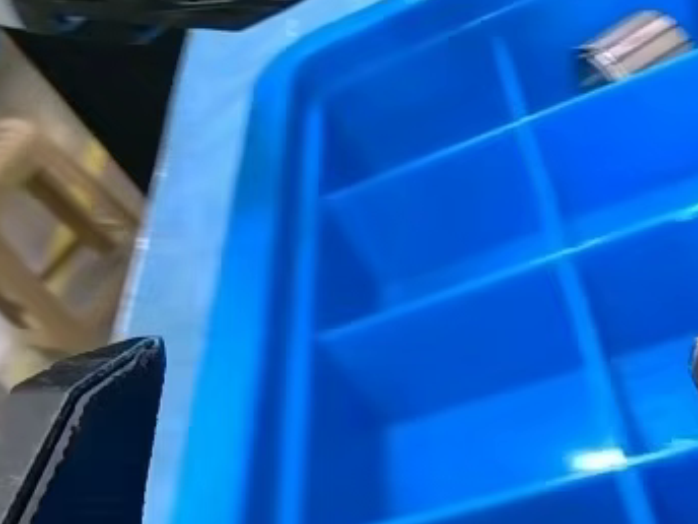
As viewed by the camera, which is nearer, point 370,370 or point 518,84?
point 370,370

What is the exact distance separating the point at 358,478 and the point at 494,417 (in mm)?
32

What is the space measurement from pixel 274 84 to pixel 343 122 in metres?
0.022

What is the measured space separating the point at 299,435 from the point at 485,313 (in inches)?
1.71

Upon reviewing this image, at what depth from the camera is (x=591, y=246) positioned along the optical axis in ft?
0.482

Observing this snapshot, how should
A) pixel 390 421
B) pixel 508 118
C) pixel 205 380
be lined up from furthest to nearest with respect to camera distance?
pixel 508 118, pixel 390 421, pixel 205 380

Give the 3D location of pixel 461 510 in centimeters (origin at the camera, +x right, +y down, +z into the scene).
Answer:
(1.7, 3.8, 12.2)

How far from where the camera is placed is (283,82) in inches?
8.43

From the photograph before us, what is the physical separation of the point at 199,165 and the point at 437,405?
0.191m

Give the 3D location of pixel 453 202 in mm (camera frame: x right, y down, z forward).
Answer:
(24, -14, 187)

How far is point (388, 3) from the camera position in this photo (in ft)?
0.695

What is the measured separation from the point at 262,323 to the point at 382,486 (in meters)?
0.041

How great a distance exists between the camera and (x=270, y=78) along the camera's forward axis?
21.9cm

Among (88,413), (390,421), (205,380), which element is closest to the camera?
(88,413)

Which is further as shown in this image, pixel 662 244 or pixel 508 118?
pixel 508 118

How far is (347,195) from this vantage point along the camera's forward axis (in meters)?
0.188

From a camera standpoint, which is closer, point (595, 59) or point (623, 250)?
point (623, 250)

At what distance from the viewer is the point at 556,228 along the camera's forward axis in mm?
173

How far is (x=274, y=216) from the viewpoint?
174 mm

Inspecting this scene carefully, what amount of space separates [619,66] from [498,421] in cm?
9.0

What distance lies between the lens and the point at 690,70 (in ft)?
0.563

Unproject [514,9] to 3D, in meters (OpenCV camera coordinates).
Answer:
(0.042, -0.064, 0.204)

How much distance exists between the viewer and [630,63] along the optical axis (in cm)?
19.1
